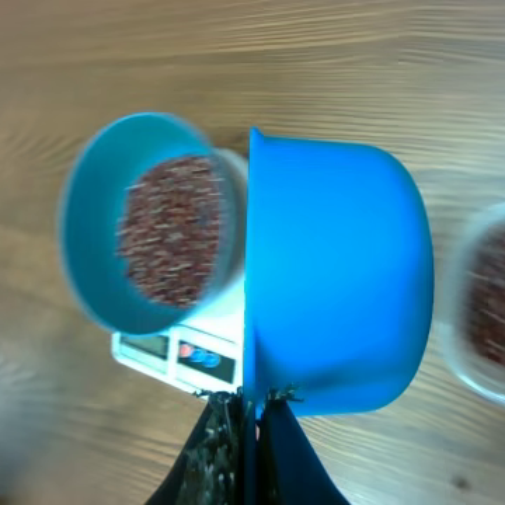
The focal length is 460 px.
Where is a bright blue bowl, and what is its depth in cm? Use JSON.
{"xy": [149, 138], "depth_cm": 36.3}
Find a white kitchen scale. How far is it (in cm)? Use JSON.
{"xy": [190, 357], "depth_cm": 41.4}
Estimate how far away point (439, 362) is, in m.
0.331
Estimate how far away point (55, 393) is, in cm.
52.4
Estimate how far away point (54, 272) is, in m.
0.532
